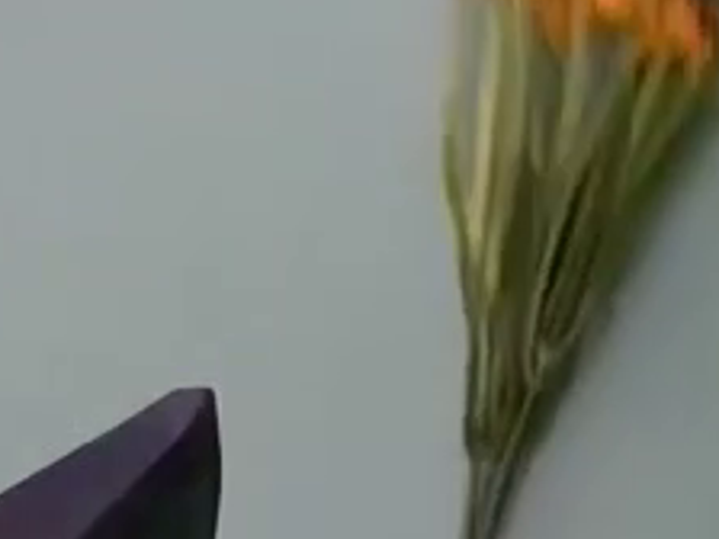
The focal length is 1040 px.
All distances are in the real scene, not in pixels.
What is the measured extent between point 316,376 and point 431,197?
6.1cm

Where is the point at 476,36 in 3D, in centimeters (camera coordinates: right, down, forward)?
(3.5, -6.9, 30.8)

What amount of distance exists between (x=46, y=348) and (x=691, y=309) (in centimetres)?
18.5

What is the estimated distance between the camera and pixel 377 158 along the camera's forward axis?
1.019 ft

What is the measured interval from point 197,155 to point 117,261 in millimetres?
42

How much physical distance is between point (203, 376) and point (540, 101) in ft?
0.396

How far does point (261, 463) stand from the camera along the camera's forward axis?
277mm

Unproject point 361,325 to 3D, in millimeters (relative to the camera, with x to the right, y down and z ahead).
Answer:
(1, 15, 287)

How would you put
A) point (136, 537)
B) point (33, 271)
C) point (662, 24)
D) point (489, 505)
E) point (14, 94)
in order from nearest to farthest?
point (136, 537) → point (489, 505) → point (662, 24) → point (33, 271) → point (14, 94)

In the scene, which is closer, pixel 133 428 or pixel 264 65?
pixel 133 428

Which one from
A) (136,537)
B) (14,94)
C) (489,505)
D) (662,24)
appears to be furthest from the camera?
(14,94)

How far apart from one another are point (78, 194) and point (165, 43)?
6.1 cm

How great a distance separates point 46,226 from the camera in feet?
1.091

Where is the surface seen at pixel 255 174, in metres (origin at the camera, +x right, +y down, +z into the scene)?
(-0.032, -0.029, 0.319)

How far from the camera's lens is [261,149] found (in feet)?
1.061

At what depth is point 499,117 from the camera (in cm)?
28.3

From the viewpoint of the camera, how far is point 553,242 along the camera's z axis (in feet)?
0.876

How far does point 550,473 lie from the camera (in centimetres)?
25.6

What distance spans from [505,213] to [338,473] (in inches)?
3.16

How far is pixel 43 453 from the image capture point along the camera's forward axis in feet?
0.969

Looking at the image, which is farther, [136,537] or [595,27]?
[595,27]

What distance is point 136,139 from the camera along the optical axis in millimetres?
338

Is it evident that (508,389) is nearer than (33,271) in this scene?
Yes
